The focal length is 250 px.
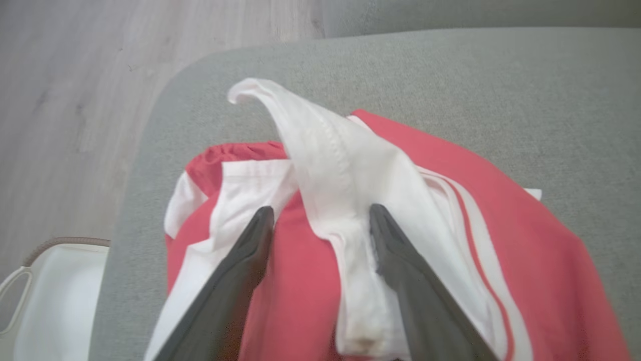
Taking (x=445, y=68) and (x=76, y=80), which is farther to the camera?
(x=76, y=80)

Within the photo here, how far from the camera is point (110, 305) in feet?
0.57

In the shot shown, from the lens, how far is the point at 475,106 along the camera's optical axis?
19.3 cm

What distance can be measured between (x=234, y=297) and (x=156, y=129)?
0.22 metres

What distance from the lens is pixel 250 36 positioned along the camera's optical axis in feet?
2.57

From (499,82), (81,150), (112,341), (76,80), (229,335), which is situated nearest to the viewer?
(229,335)

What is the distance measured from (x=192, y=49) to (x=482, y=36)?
0.86 meters

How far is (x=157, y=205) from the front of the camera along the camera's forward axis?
19.3 cm

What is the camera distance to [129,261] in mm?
181

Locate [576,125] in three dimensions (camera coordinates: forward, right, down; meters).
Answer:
(0.178, 0.196, -0.050)

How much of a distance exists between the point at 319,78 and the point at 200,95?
0.385 feet

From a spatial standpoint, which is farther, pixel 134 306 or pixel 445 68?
pixel 445 68

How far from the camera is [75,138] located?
0.71 meters

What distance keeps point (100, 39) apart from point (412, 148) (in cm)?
120.4

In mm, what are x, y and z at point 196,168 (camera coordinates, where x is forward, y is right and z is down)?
(151, -77, -14)

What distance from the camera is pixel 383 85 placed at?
0.21m

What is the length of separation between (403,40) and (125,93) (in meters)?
0.87

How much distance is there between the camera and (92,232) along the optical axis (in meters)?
0.60

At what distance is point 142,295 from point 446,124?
257 mm

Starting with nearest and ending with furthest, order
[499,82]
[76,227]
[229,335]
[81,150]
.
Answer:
1. [229,335]
2. [499,82]
3. [76,227]
4. [81,150]

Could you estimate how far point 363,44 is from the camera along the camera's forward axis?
238 millimetres

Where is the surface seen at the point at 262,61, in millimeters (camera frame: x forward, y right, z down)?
(243, -58, -129)
